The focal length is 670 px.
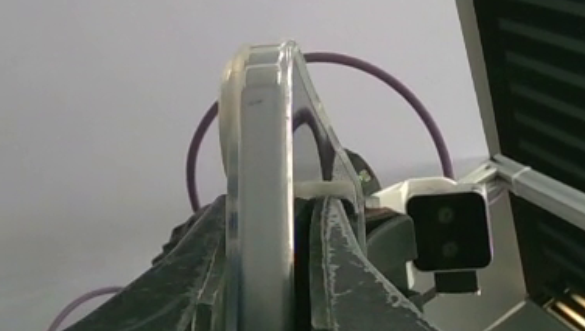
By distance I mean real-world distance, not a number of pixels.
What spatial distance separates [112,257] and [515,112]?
2.796 meters

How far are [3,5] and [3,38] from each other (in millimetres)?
34

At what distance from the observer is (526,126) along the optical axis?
324.9 centimetres

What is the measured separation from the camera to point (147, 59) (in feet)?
2.453

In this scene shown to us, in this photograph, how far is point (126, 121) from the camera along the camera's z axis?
2.511 feet

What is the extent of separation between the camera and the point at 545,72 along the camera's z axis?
9.603 feet

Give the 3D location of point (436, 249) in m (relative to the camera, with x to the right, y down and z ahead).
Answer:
(0.076, 0.044, 0.357)

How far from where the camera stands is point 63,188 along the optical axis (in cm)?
76.5

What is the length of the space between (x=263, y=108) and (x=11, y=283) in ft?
2.462

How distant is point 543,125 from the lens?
3195 millimetres

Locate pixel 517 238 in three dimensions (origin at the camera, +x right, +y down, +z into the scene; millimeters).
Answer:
(1103, 353, 3286)

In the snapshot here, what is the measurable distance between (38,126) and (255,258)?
67.8cm

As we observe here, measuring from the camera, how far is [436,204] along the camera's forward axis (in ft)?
1.158

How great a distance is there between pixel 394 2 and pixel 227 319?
2.598ft

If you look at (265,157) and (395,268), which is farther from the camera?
(395,268)

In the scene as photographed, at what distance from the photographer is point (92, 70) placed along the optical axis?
2.393ft

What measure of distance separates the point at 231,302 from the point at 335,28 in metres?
0.749

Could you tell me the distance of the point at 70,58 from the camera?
2.350ft

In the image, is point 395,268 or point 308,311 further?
point 395,268

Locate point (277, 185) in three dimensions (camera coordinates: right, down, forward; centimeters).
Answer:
(-0.2, 0.3, 11.2)
